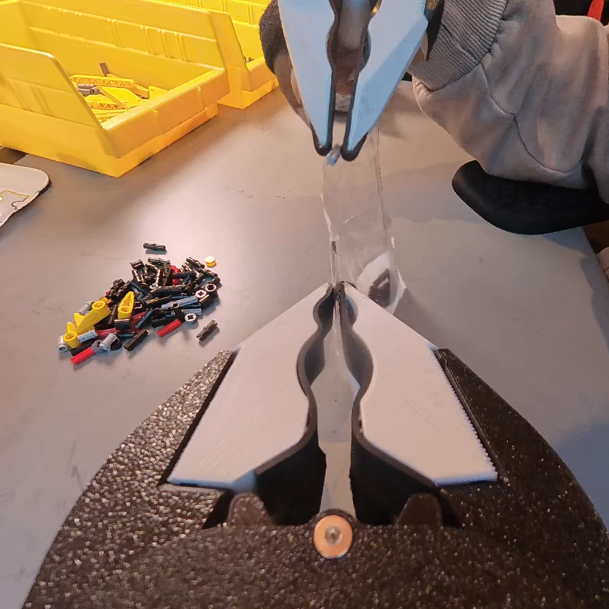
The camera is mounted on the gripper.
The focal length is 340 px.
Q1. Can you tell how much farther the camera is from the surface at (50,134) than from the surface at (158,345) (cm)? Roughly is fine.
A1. Around 12 cm deeper.

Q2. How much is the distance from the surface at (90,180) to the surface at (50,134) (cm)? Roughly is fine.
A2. I'd say 5 cm.

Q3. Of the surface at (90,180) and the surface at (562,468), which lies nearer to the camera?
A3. The surface at (562,468) is closer to the camera.

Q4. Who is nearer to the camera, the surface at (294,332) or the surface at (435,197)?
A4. That's the surface at (294,332).

